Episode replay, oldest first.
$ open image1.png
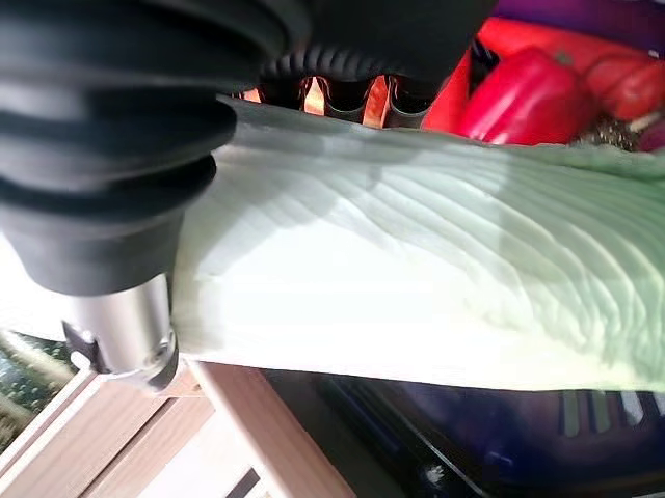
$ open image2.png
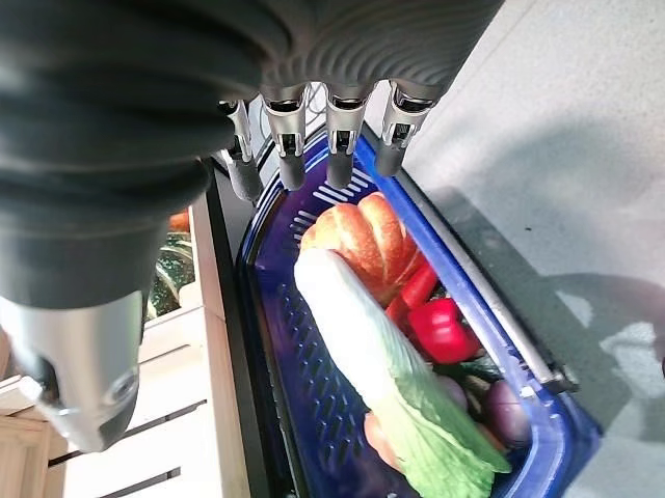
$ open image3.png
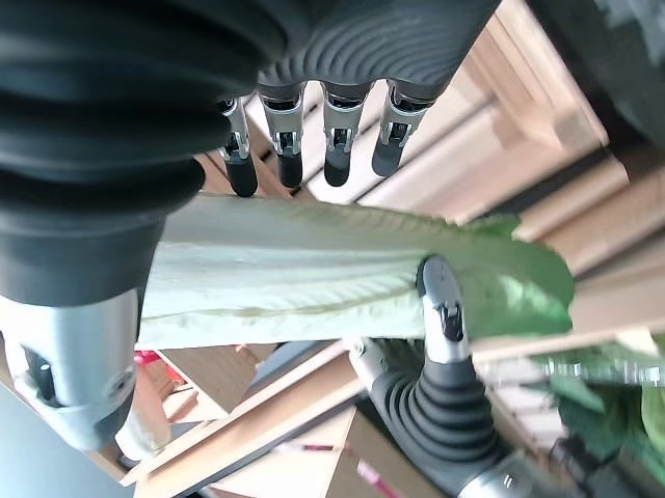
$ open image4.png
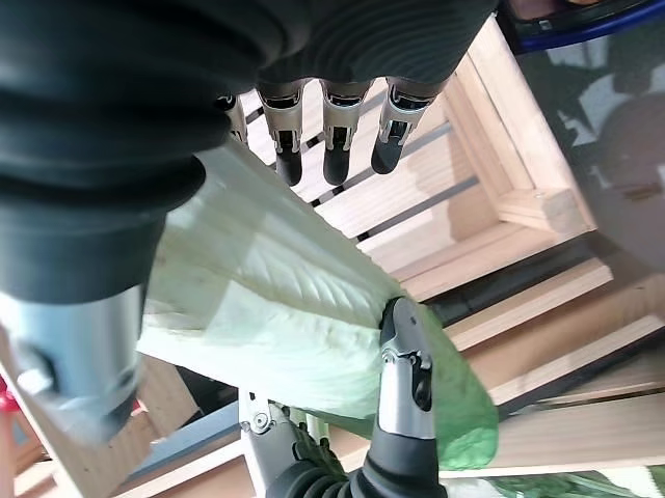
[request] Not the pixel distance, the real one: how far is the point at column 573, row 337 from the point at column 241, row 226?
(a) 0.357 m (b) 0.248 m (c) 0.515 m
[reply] (a) 0.357 m
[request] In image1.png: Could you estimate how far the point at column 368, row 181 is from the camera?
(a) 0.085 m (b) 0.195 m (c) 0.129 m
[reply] (a) 0.085 m
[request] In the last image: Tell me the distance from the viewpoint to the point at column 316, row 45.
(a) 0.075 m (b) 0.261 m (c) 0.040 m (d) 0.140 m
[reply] (a) 0.075 m
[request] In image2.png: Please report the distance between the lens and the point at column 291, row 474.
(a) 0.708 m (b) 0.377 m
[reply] (b) 0.377 m
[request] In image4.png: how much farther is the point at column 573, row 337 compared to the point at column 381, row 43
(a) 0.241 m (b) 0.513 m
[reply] (a) 0.241 m
